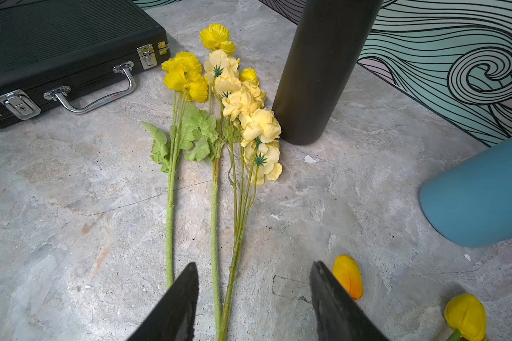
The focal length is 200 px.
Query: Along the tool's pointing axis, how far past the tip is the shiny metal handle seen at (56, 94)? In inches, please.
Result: 10.1 inches ahead.
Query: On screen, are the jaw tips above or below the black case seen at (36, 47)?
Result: In the image, the jaw tips are below the black case seen at (36, 47).
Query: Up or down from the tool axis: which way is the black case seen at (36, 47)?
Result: To aim directly at the black case seen at (36, 47), the end effector must shift, in its own frame, up.
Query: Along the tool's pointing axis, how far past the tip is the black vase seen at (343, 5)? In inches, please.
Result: 7.1 inches ahead.
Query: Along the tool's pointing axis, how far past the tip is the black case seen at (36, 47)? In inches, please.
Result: 11.2 inches ahead.
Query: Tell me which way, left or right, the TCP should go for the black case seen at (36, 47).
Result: Confirmed: left.
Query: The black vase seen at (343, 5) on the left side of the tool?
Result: no
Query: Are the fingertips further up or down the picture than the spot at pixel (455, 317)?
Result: The fingertips are further up in the picture.
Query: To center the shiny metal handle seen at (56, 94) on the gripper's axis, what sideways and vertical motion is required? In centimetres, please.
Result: Go 30.3 centimetres to the left and 2.9 centimetres up.
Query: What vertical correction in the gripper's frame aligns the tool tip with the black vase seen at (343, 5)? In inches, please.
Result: The gripper's vertical error to the black vase seen at (343, 5), expressed in its own frame, is 4.9 inches up.
